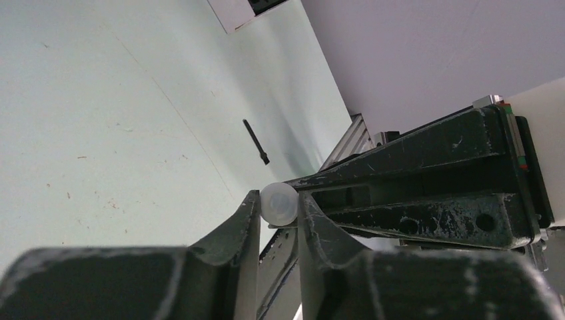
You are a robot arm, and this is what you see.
What's the depth to the thin black stick brush at (256, 141)? [cm] 45.5 cm
In three-dimensional space, how far apart are the thin black stick brush at (256, 141) and the translucent white cap at (278, 203)? [cm] 32.9 cm
Find the distance between the translucent white cap at (278, 203) and the camera. [cm] 13.3 cm
I want to know how far the spot at pixel (262, 159) is from the spot at pixel (316, 58). [cm] 30.9 cm
Please estimate how far the spot at pixel (28, 74) lies from the spot at pixel (538, 83). [cm] 79.0 cm
